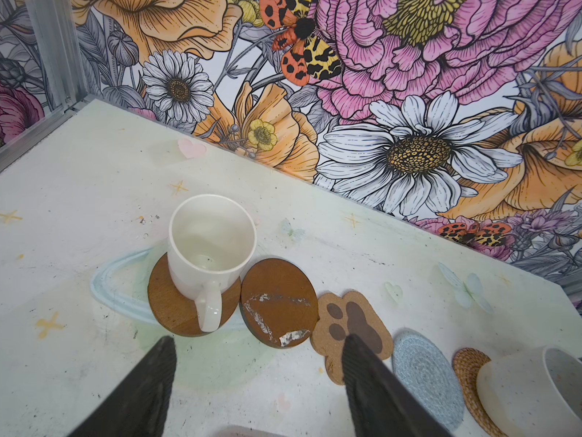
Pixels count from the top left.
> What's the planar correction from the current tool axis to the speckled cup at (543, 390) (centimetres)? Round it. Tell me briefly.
Just 32 centimetres right and 20 centimetres down.
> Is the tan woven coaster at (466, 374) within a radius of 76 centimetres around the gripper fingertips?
yes
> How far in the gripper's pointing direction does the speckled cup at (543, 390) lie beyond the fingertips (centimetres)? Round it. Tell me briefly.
Around 10 centimetres forward.
